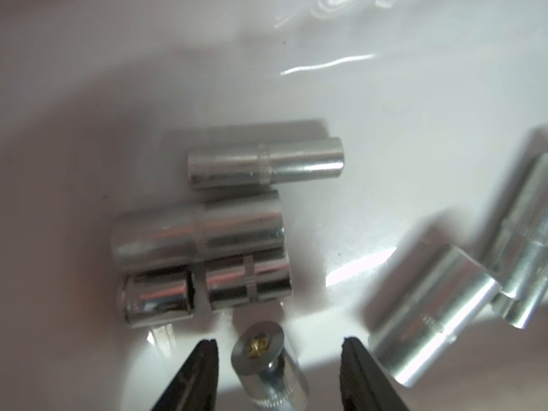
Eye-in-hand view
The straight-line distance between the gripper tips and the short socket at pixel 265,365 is 0.005 m.
